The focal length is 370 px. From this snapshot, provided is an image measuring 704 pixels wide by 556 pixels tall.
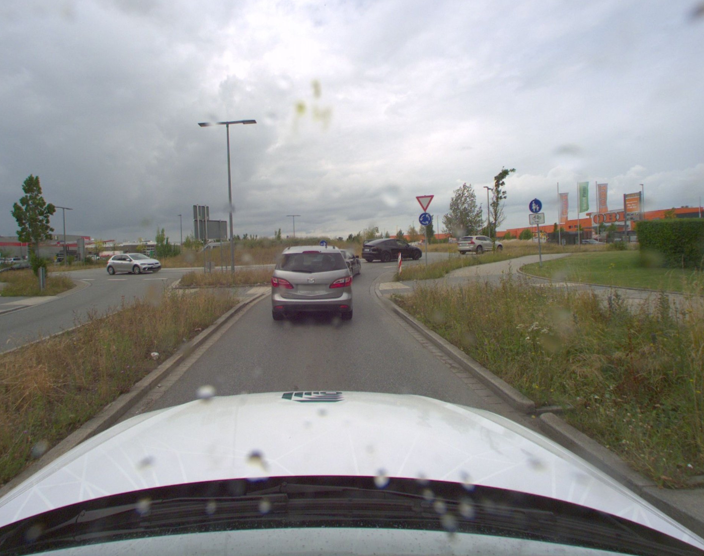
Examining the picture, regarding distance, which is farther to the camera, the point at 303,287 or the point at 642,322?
the point at 303,287

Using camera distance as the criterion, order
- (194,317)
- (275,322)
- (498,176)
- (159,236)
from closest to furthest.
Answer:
(194,317) → (275,322) → (498,176) → (159,236)

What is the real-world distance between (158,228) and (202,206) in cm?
5615

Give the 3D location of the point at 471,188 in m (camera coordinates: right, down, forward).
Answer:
(19.61, -15.02, 64.32)

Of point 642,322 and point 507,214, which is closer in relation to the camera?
point 642,322

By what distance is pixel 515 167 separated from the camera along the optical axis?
25521 mm

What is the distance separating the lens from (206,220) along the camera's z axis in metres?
16.3

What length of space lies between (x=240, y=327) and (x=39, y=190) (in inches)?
838

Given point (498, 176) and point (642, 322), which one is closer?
point (642, 322)

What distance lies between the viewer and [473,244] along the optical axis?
33.2 m

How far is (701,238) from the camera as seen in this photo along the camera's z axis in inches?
497

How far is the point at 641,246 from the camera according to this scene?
1528cm

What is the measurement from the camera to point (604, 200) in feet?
191

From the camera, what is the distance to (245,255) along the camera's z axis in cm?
3002

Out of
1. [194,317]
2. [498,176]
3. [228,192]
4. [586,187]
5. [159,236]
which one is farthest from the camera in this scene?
[159,236]

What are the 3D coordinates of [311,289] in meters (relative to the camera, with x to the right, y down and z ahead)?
(-0.85, 0.21, 7.38)

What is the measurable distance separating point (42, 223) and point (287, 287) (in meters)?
21.7

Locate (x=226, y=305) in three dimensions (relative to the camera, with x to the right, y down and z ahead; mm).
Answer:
(-3015, 654, 8520)

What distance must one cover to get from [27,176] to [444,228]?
60.2 metres

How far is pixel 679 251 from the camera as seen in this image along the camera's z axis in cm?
1360

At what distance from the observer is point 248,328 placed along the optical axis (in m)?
7.09

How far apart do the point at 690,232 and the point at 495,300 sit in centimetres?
1105

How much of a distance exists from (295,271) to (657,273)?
37.6 feet
